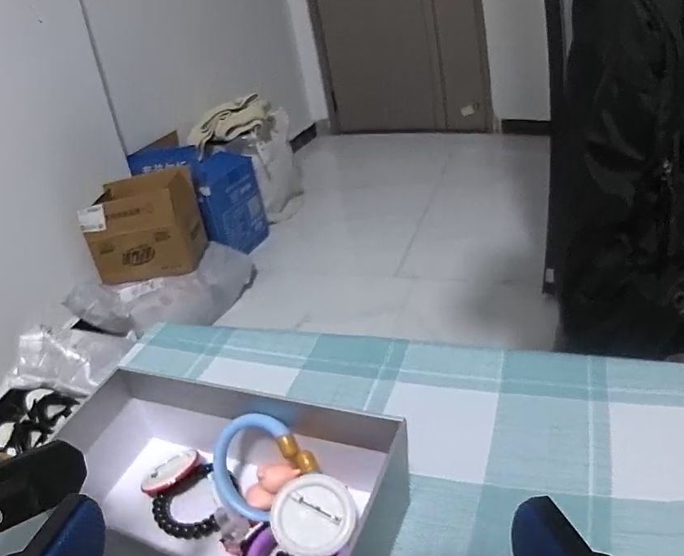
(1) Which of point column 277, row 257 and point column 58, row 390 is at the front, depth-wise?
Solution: point column 58, row 390
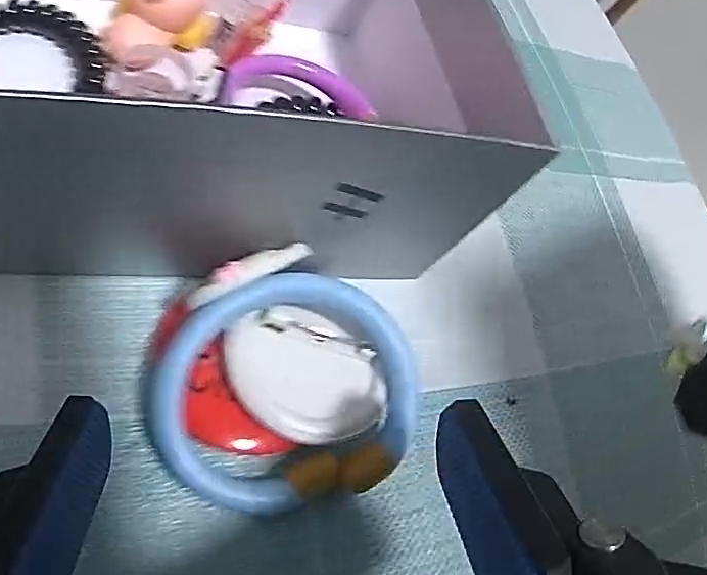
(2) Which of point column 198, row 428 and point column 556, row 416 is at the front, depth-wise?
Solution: point column 198, row 428
